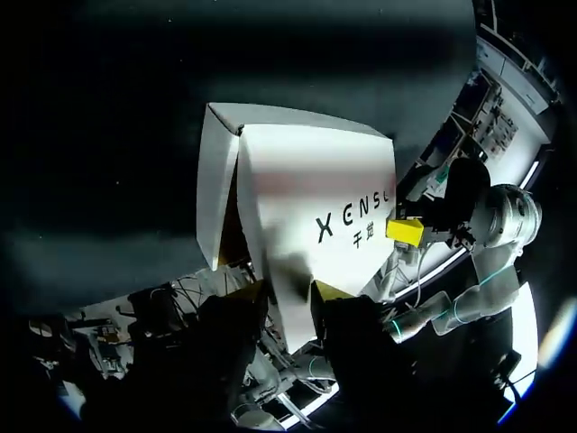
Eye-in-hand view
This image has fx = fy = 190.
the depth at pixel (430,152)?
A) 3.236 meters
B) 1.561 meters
A
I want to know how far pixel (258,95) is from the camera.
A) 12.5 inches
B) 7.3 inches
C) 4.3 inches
C
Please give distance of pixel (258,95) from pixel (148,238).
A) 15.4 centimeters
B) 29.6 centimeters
A
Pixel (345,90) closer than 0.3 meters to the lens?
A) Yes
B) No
A
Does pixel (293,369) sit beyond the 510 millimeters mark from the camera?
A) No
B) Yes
B
